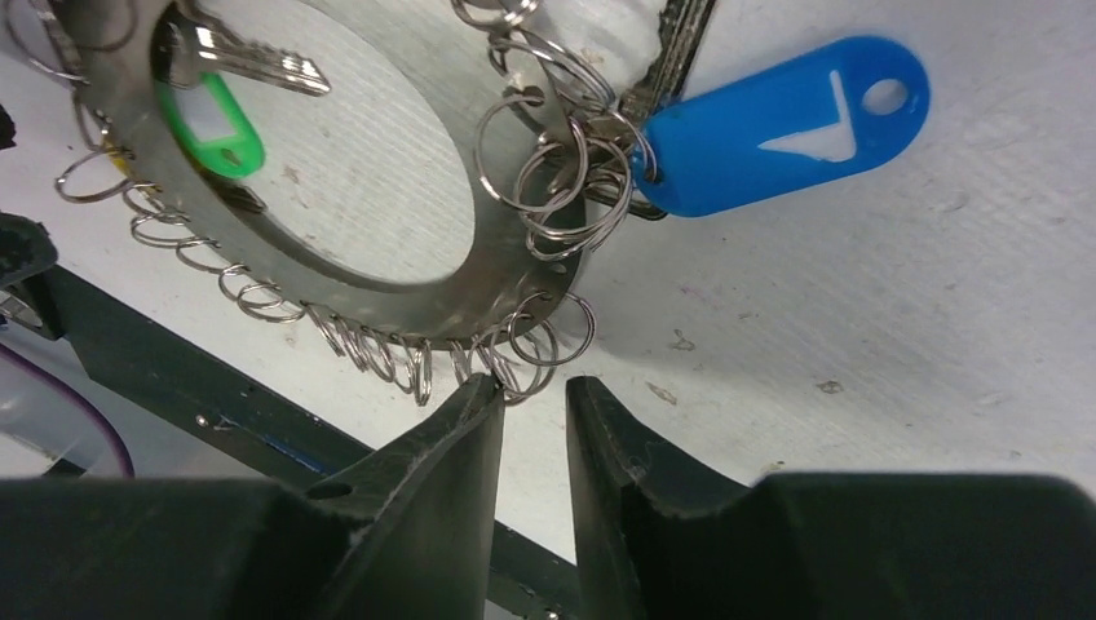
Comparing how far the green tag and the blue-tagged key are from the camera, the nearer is the blue-tagged key.
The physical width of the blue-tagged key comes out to 22 mm.
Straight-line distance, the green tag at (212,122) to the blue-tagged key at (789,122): 142 mm.
